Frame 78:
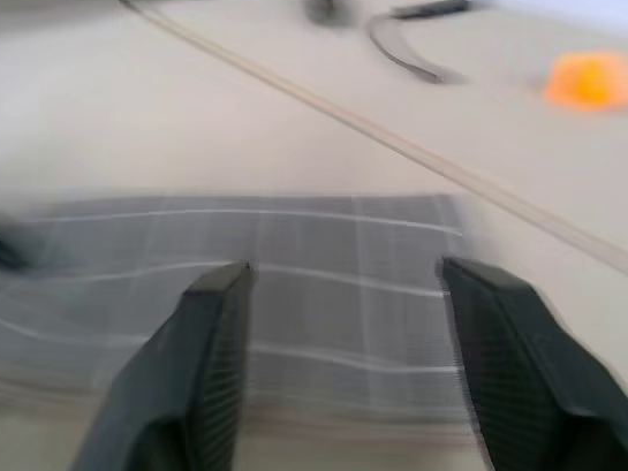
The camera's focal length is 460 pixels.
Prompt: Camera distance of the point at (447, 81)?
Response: 36.0 cm

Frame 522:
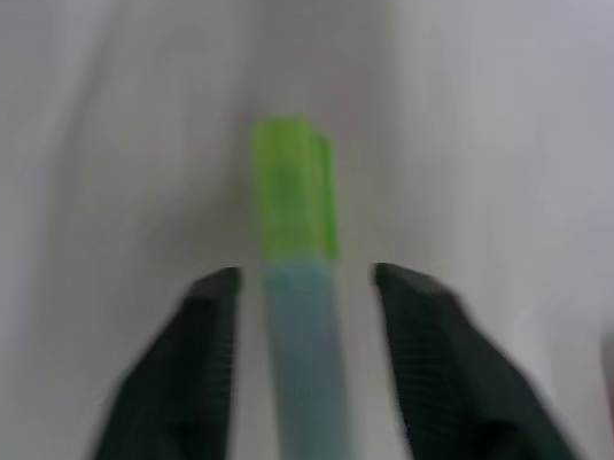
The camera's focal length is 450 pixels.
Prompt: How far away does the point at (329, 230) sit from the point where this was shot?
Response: 11.5 cm

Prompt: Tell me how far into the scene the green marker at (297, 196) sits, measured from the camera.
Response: 10.2 cm

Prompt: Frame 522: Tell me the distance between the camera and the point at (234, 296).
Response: 8.4 cm

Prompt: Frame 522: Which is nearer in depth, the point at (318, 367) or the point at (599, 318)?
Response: the point at (318, 367)

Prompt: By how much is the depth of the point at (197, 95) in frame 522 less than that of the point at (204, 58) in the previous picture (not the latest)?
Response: 27.6 cm

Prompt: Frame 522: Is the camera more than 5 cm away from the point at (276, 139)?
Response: yep

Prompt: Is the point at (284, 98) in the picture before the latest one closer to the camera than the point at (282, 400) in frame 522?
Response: nope

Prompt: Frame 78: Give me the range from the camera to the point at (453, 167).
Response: 25.1 cm

